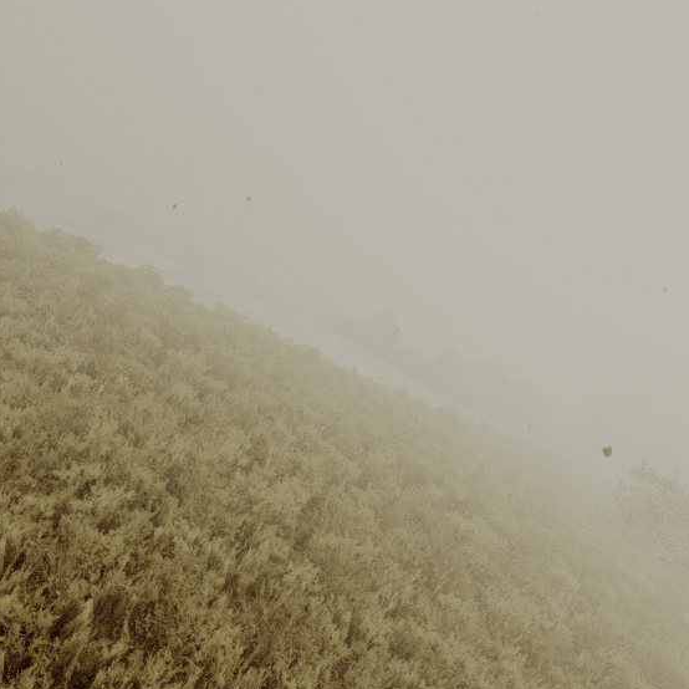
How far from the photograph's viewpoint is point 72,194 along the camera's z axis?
24.4m

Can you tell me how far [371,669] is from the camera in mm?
3955

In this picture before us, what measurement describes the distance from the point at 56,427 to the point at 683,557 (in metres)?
17.4

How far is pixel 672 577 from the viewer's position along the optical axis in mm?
11709

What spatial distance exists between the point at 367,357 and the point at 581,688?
64.9ft

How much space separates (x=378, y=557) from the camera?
230 inches

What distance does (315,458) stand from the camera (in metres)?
6.90

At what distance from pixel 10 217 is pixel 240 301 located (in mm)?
10694

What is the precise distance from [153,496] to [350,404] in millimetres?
8200

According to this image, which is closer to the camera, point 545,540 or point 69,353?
point 69,353

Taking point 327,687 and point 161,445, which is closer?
point 327,687

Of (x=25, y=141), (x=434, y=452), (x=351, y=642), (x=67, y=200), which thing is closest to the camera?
(x=351, y=642)

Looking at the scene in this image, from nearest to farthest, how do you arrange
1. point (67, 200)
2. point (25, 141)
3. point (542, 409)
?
1. point (67, 200)
2. point (542, 409)
3. point (25, 141)

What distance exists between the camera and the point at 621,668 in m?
5.91

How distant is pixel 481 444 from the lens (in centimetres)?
1616

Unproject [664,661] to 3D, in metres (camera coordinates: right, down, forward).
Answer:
(5.10, 5.05, 6.64)

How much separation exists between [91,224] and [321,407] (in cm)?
1646

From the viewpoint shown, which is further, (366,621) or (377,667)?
(366,621)

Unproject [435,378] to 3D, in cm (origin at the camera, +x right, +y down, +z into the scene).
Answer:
(622, 232, 2753)
